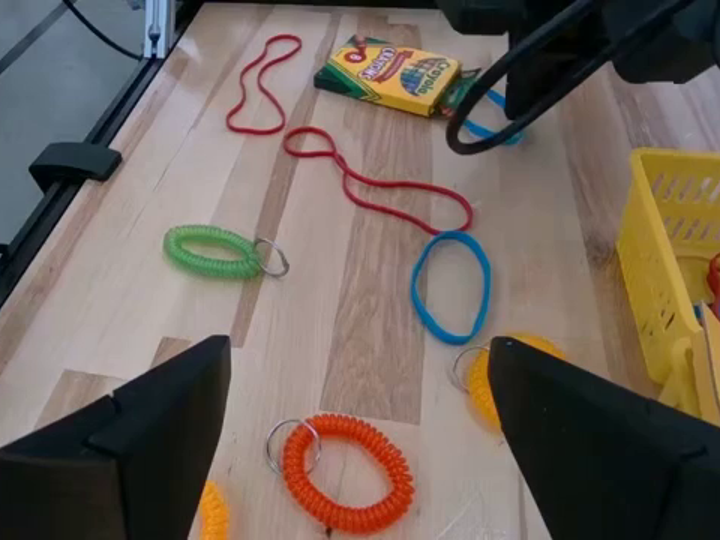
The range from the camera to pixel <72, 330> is 24.5 cm.
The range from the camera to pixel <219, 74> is 39.8 cm.
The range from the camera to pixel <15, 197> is 146.9 cm.
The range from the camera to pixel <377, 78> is 37.1 cm.
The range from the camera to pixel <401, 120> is 36.1 cm.
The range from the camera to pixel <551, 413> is 8.5 cm.
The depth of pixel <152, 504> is 6.6 cm.
